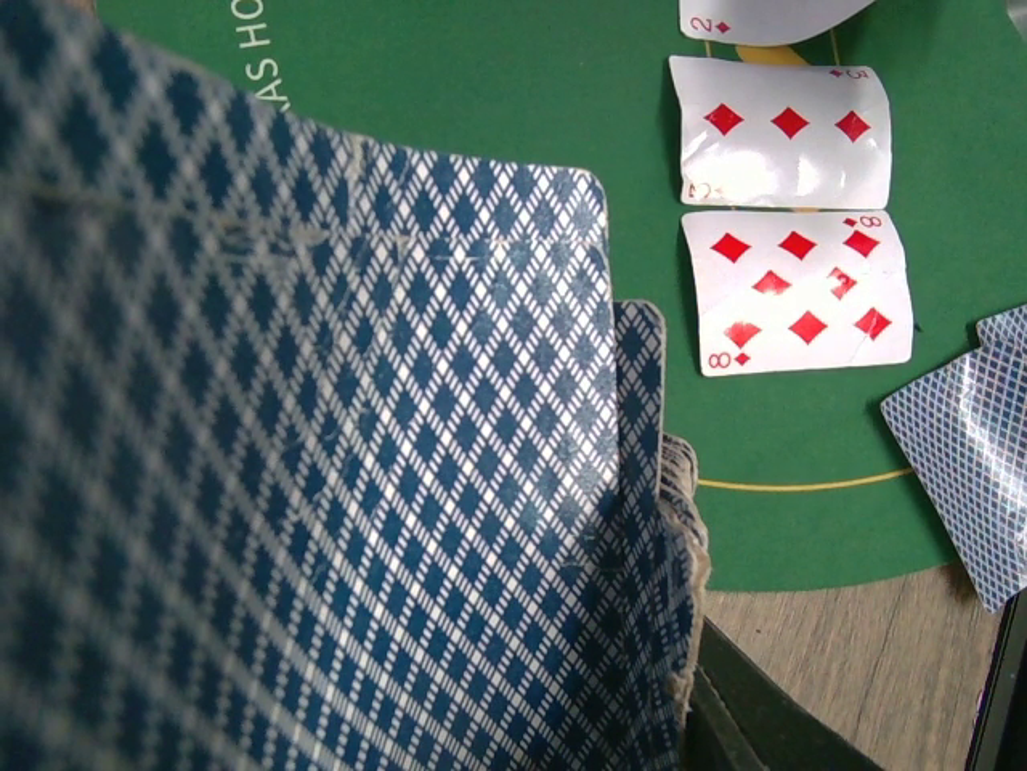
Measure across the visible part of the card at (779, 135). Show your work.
Real size ≈ 5.6 cm
Opposite edges: (778, 207), (781, 67)
Size in the image = sqrt((781 - 778)^2 + (207 - 67)^2) = 140 px
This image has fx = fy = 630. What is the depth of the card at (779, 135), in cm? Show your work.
Depth = focal length * real size / size in the image = 630 * 5.6 / 140 = 25.2 cm
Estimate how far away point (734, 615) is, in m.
0.22
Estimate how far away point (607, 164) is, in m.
0.23
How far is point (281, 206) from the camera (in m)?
0.04
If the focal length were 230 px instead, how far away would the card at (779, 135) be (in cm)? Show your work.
Depth = focal length * real size / size in the image = 230 * 5.6 / 140 = 9.2 cm
